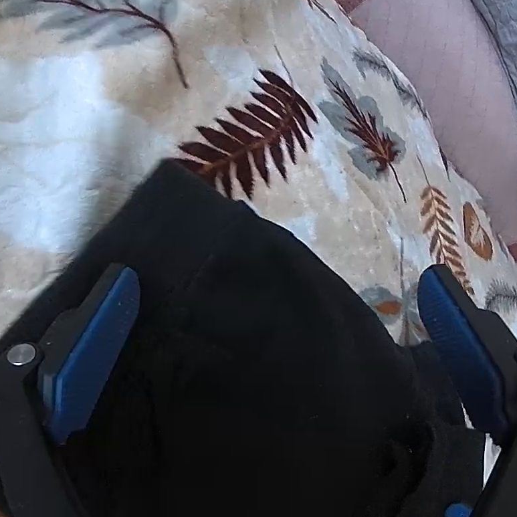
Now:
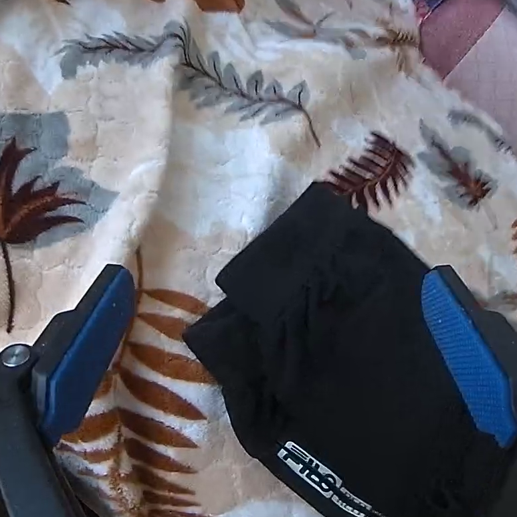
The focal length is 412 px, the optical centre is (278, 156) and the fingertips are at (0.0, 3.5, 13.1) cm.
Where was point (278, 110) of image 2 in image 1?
[127, 27]
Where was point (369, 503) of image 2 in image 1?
out of view
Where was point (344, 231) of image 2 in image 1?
[226, 239]
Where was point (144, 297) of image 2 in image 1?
out of view
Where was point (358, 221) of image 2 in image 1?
[240, 217]
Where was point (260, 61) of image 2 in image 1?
out of view
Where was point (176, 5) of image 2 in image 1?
out of view
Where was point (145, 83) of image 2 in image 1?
out of view
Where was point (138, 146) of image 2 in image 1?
out of view
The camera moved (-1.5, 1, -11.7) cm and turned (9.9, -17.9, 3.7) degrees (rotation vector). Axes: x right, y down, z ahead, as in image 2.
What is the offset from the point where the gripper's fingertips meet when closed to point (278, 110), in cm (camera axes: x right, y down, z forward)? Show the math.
Match in image 1: (127, 27)
Lens distortion: too large to triangulate
Estimated depth ≈ 31.3 cm
Right of the camera = (x − centre x) × depth ÷ focal length = (278 − 278) × 31.3 ÷ 412 = 0.0 cm
Down from the camera = (y − centre y) × depth ÷ focal length = (110 − 156) × 31.3 ÷ 412 = -3.5 cm
Offset = (right, down, depth) − fingertips = (0.0, -3.5, 31.3) − (0.0, 3.5, 13.1) = (0.0, -7.0, 18.2) cm
Would closing now pinch that exact spot? no
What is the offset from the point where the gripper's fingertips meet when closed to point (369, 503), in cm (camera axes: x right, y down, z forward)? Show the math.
Match in image 1: out of view, so can't triangulate
Estimated depth ≈ 16.8 cm
Right of the camera ≈ 5.2 cm
Down from the camera ≈ 19.8 cm
Offset = (right, down, depth) − fingertips = (5.2, 19.8, 16.8) − (0.0, 3.5, 13.1) = (5.2, 16.3, 3.7) cm
Would closing now pinch that exact spot? no
